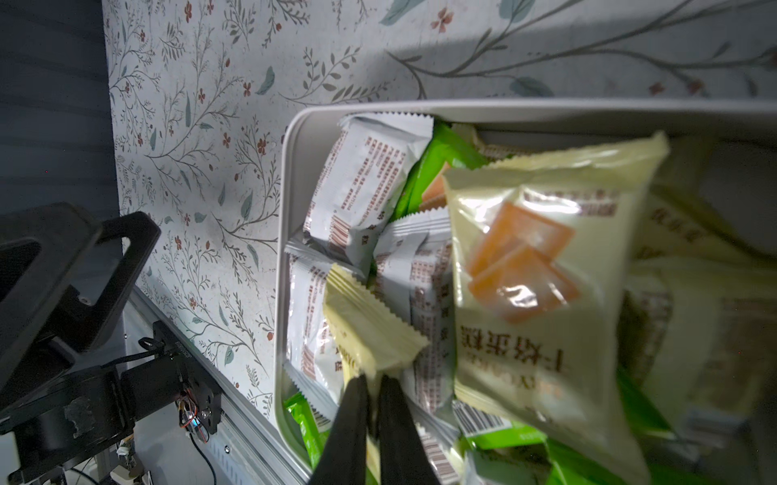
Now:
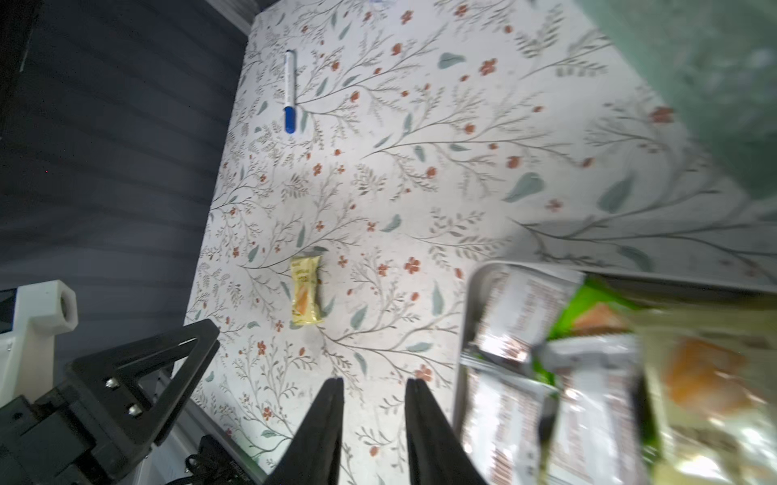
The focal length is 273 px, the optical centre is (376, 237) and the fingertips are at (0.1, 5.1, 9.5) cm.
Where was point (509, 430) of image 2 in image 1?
[312, 324]
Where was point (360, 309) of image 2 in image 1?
[247, 196]
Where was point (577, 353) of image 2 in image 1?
[406, 235]
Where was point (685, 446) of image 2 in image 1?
[477, 352]
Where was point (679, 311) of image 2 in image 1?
[510, 162]
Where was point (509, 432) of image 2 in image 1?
[312, 326]
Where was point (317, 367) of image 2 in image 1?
[221, 260]
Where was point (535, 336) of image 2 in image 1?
[361, 216]
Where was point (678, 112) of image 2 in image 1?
out of view
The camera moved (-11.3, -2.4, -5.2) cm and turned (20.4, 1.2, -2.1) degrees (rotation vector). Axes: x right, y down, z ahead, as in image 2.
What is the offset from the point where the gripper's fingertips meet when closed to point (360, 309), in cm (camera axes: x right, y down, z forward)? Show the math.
In image 1: (247, 196)
Lens distortion: small
Without the rotation = (247, 196) rotated by (-20.4, -1.2, 2.1) degrees = (239, 289)
Disparity in x = 239 - 360 = -121 px
Pixels from centre = 239 - 376 = -137 px
Depth = (focal length · move right - pixels from centre · move ahead) / disparity = (273 · (-11.3) - (-137) · (-5.2)) / (-121) = (-3084.9 - 712.4) / (-121) = -3797.3 / (-121) = 31.4 cm
Right of the camera ≈ -1.8 cm
Down from the camera ≈ 7.7 cm
From the fingertips = (right, down, depth) - fingertips = (-1.8, 7.7, 31.4) - (0.1, 5.1, 9.5) = (-1.9, 2.6, 21.9) cm
Between the fingers? no
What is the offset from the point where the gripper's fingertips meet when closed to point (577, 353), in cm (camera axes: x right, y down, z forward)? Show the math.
In image 1: (406, 235)
Lens distortion: small
Without the rotation = (406, 235) rotated by (-20.4, -1.2, 2.1) degrees = (400, 337)
Disparity in x = 400 - 577 = -177 px
Pixels from centre = 400 - 376 = 24 px
Depth = (focal length · move right - pixels from centre · move ahead) / disparity = (273 · (-11.3) - 24 · (-5.2)) / (-177) = (-3084.9 - (-124.8)) / (-177) = -2960.1 / (-177) = 16.7 cm
Right of the camera ≈ 12.4 cm
Down from the camera ≈ 6.6 cm
From the fingertips = (right, down, depth) - fingertips = (12.4, 6.6, 16.7) - (0.1, 5.1, 9.5) = (12.3, 1.5, 7.2) cm
Between the fingers? no
